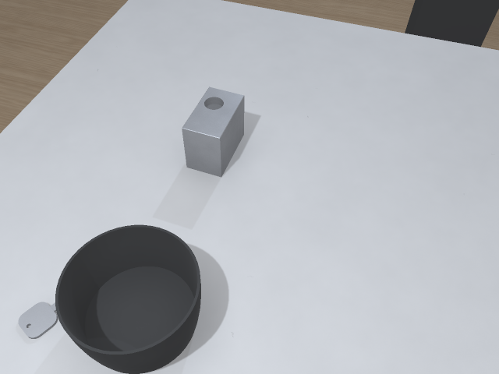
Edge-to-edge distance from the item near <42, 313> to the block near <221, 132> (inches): 6.8 inches
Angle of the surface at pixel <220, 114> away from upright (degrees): 90 deg
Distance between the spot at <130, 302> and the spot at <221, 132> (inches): 7.4 inches
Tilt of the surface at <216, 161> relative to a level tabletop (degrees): 90 deg
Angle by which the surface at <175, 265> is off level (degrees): 82 deg
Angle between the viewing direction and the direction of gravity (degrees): 40 deg
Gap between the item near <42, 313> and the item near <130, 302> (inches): 0.6 inches
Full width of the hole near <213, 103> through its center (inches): 0.8 inches
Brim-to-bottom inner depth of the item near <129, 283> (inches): 2.3 inches
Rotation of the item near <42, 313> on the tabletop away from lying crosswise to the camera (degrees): 46 deg
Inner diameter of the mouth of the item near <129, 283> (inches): 4.2 inches
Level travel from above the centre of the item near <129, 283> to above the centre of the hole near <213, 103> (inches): 9.0 inches
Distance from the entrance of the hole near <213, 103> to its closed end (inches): 0.4 inches
